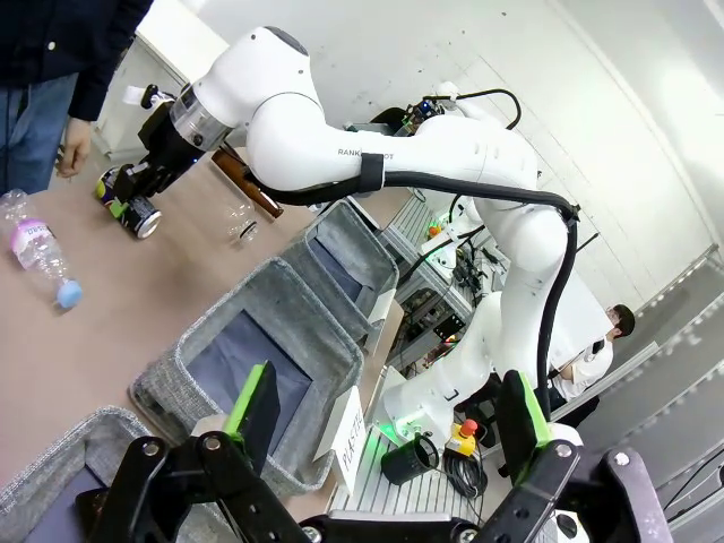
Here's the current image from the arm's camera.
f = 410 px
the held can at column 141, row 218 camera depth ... 0.5 m
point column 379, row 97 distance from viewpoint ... 3.2 m
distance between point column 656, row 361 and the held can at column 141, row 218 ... 4.0 m
